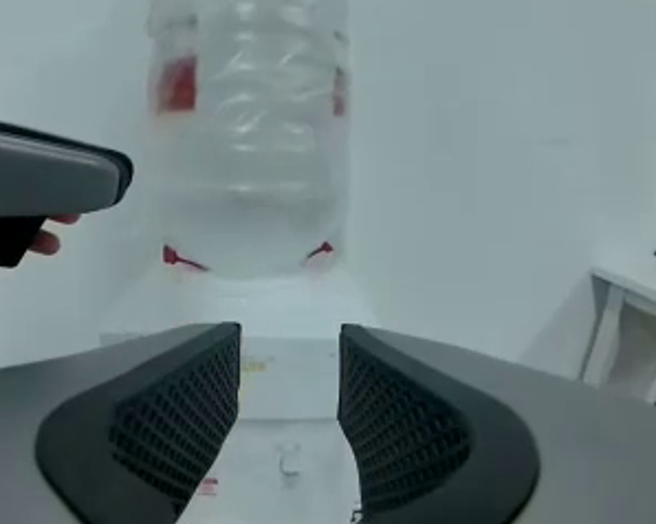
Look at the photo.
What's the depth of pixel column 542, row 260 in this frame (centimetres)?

Approximately 70cm

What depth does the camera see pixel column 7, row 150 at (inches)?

Approximately 3in

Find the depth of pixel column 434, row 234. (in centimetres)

Approximately 62cm

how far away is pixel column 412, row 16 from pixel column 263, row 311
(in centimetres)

Approximately 54cm

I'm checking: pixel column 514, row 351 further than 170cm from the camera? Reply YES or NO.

NO

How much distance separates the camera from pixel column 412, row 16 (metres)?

Approximately 0.48m

